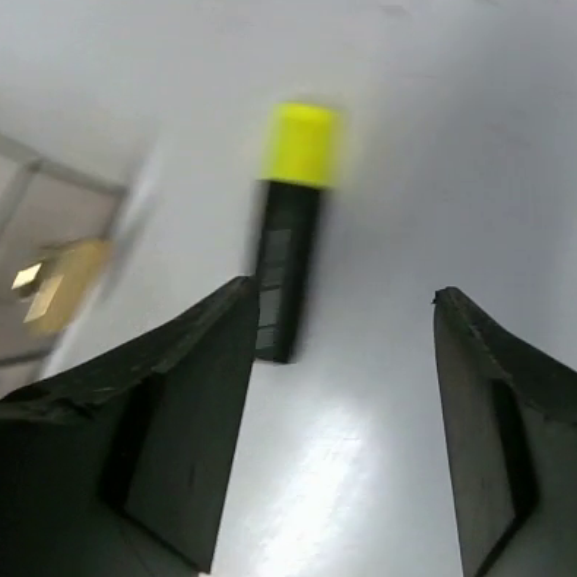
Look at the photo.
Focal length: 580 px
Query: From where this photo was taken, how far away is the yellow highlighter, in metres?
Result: Around 0.230 m
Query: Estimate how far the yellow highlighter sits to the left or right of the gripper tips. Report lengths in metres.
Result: Left: 0.025 m
